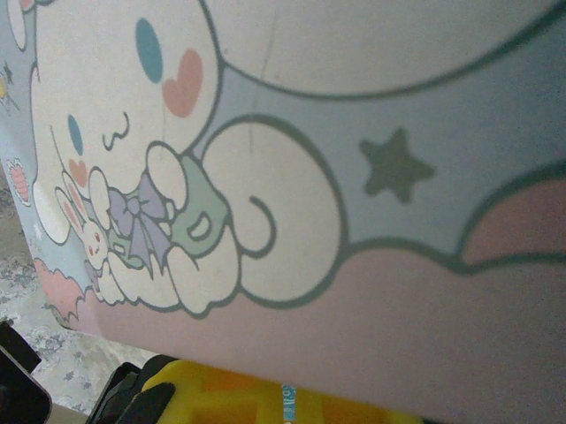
Can you tell if the point at (x=11, y=237) is more than 13in away from the camera? (Y/N) Y
quick q: the point at (x=72, y=378) farther from cam than the point at (x=330, y=391)? (Y/N) Y
Depth reading at the point at (x=10, y=284)? Around 19.4in
How much distance separates the camera from the point at (x=20, y=321)? Around 19.6in
Looking at this photo, what's the depth of the point at (x=3, y=215)? Around 19.6in
How far from the camera would you say the point at (x=31, y=268) is? Around 20.2in
Distance between the point at (x=31, y=268) and the point at (x=10, y=284) please Around 1.3in
